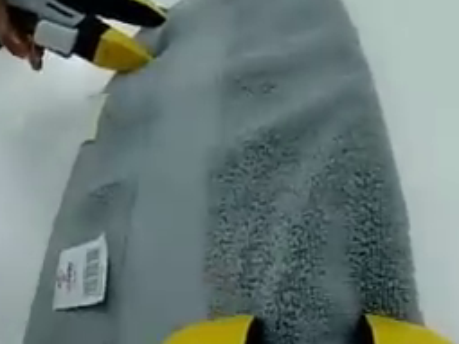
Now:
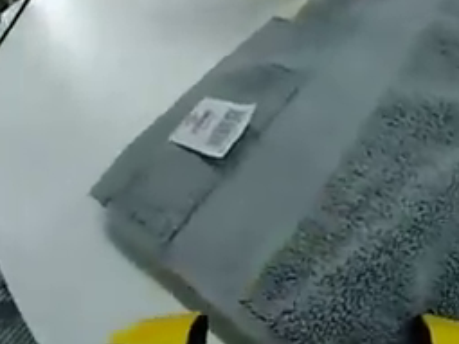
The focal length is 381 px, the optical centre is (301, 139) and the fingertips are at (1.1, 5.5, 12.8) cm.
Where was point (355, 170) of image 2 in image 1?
[221, 240]
